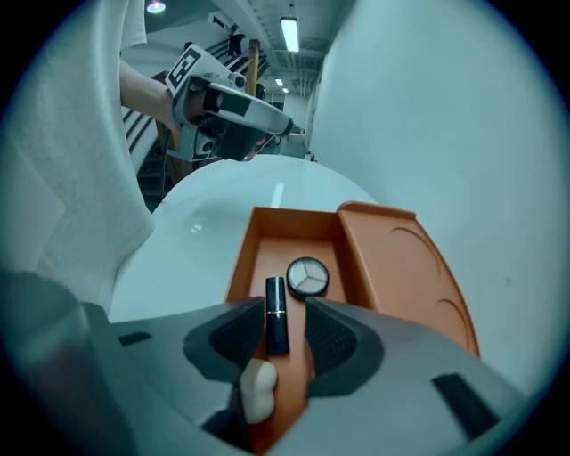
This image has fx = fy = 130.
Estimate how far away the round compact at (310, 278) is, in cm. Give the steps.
Actual span ~ 4.7 cm
Opposite edges: (287, 278), (328, 278)
Span in the image = 328 - 287 = 41 px
Distance from the camera = focal length * actual span / span in the image = 130 * 4.7 / 41 = 14.9 cm
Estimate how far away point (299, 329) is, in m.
0.120
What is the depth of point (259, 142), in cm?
16.2
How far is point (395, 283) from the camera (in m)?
0.097
